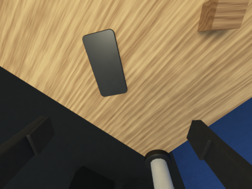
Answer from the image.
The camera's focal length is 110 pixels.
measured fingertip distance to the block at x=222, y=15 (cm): 24.3
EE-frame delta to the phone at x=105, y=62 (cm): left 4.6, up 1.5, forward 20.0
